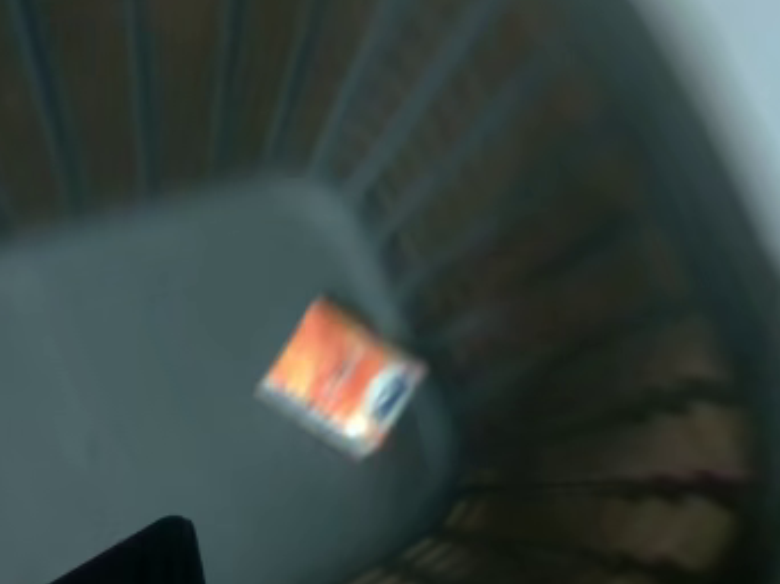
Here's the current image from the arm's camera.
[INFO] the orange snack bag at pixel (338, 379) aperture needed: 72 millimeters
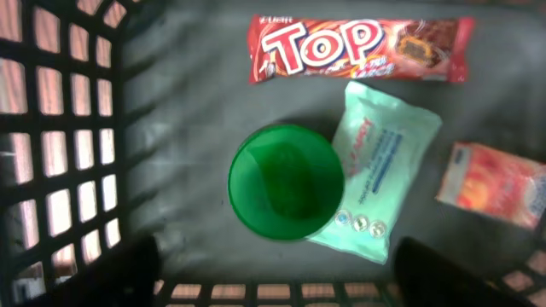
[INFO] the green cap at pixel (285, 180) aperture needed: 63 millimeters
